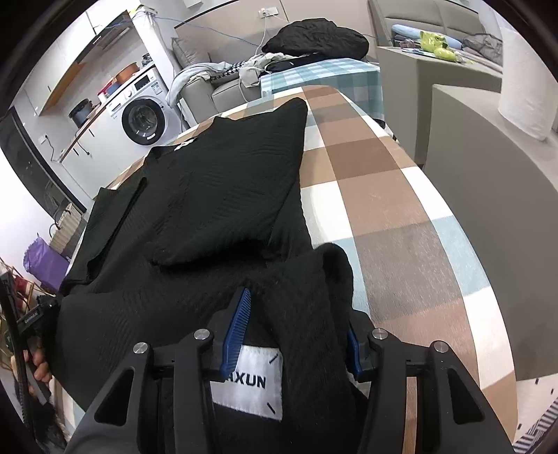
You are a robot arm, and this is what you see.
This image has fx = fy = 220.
how much behind the spot at pixel (380, 240) is the spot at pixel (114, 234) -> 10.1 centimeters
Distance, the spot at pixel (197, 186) to the spot at pixel (442, 244)? -> 26.3 centimeters
What depth would a depth sensor at the camera report for the spot at pixel (339, 142)? -> 24.0 centimeters
How far does the spot at pixel (197, 186) lie from the point of view of this shot? -> 24.0 centimeters
Based on this photo, what's the distance between the spot at pixel (196, 161) and the spot at pixel (339, 142)? -> 21.1 centimeters
Camera-to-spot at pixel (307, 307) range? -> 9.7 centimeters
Work out how far the spot at pixel (196, 161) is from the camera's viewpoint. -> 29.2 centimeters
Camera distance of the spot at pixel (442, 244)? -> 13.4 centimeters
